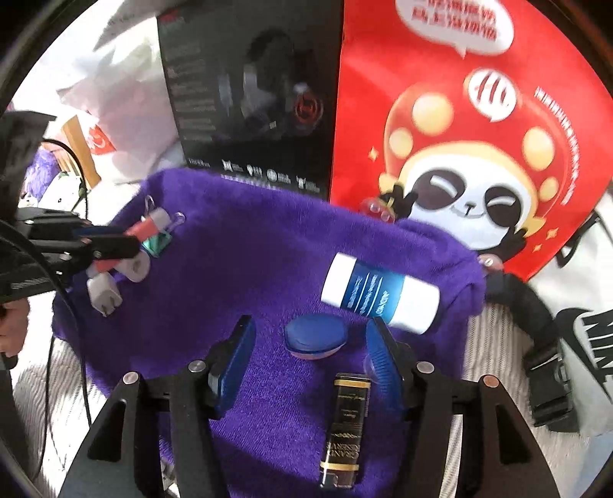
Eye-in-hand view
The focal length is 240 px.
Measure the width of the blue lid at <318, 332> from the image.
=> 0.02 m.
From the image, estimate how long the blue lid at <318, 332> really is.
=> 0.03 m.
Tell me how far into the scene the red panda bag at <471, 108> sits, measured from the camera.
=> 0.10 m.
